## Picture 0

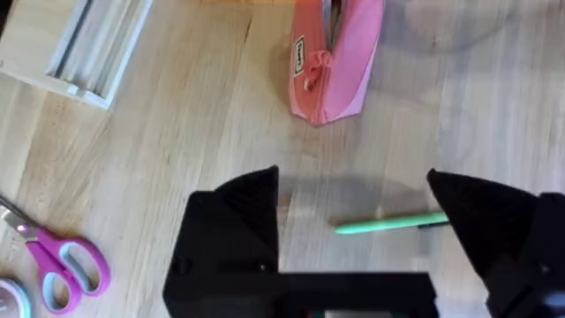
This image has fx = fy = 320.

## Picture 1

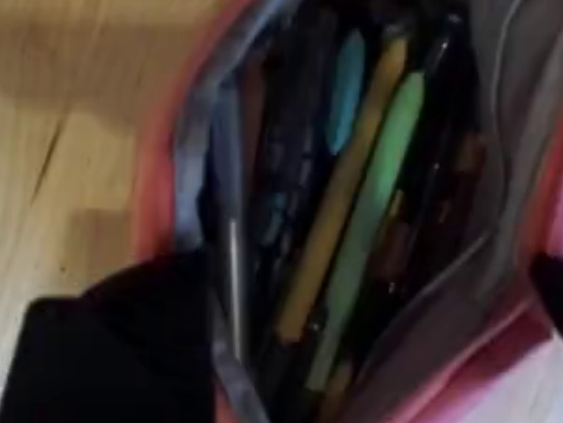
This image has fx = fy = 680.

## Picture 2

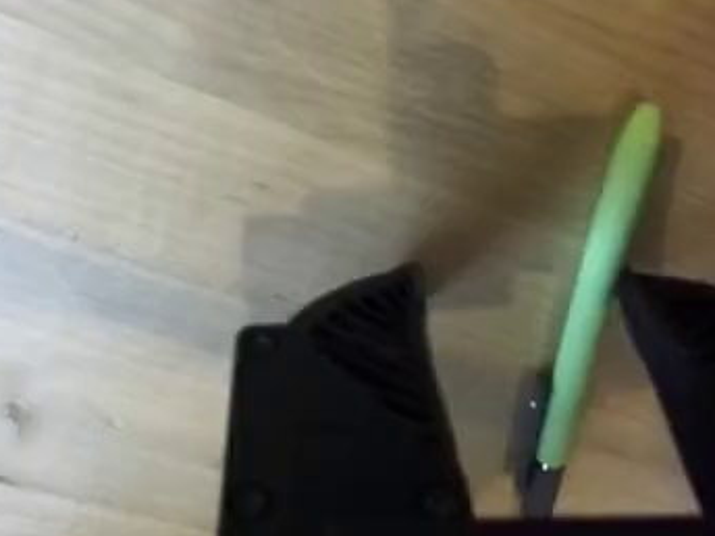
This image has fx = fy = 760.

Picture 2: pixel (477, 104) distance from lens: 7 inches
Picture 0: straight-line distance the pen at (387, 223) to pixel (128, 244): 11 inches
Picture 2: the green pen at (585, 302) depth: 8 inches
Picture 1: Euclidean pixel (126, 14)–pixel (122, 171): 2 inches
